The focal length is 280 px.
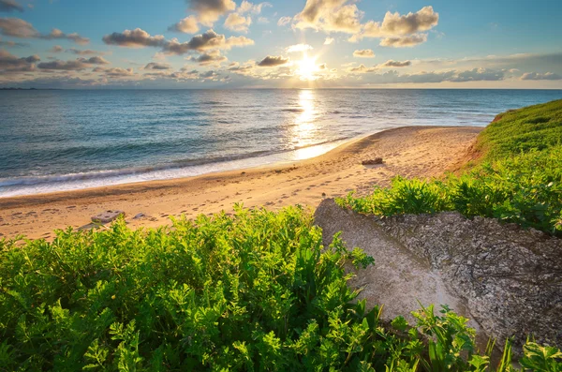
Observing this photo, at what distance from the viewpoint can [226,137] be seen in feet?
100

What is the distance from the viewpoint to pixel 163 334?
2.16 metres

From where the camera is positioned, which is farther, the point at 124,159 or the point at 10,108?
the point at 10,108

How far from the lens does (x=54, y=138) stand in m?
29.6

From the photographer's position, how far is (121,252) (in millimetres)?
2959

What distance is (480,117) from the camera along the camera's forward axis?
46719 millimetres

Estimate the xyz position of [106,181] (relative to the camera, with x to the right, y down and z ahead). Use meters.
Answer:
(-10.91, -0.29, 17.38)

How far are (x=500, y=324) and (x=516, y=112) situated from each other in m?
19.7

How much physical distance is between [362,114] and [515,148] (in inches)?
1854

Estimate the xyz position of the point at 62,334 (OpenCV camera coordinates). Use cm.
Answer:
(-147, 100, 187)

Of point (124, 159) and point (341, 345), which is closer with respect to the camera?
point (341, 345)

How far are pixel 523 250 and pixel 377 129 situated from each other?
33969 millimetres

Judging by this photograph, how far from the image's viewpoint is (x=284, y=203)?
1001 centimetres

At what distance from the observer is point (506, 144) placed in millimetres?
10312

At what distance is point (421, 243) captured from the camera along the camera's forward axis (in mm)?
3445

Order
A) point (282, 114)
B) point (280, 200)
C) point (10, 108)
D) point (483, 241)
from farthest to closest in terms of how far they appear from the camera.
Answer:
point (10, 108) → point (282, 114) → point (280, 200) → point (483, 241)

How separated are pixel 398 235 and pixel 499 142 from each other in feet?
34.7

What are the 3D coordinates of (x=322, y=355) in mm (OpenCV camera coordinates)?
(257, 1046, 1716)

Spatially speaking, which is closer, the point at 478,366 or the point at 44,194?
the point at 478,366

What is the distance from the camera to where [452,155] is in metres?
17.4

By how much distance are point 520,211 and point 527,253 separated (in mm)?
605

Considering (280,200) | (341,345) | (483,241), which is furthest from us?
(280,200)

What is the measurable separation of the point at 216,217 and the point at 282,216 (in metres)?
0.86
